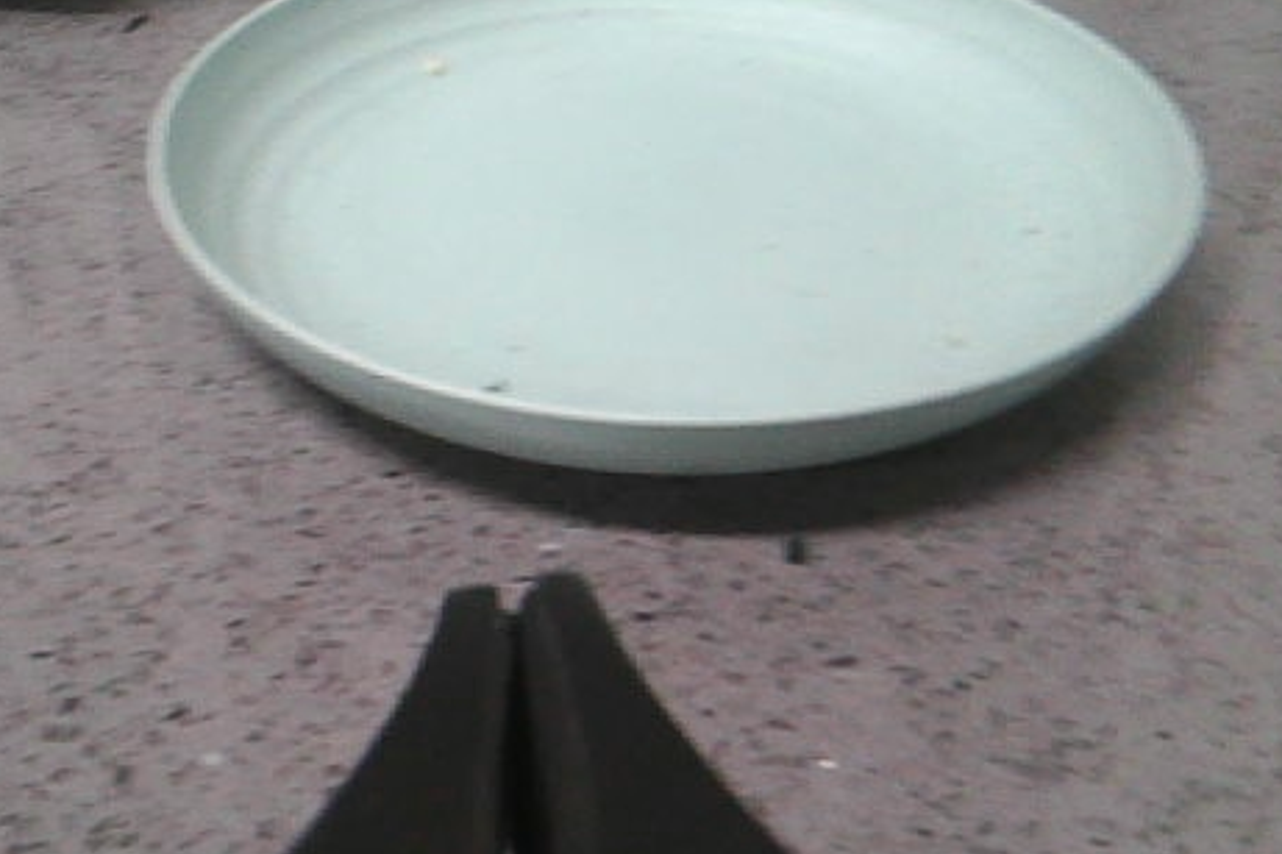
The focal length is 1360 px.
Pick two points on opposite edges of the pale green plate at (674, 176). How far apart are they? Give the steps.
True span ≈ 18.6 cm
Opposite edges: (151, 198), (1205, 198)
Apparent span = 1205 - 151 = 1054 px
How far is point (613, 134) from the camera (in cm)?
31.2
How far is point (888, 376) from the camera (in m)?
0.241
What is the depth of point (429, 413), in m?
0.207
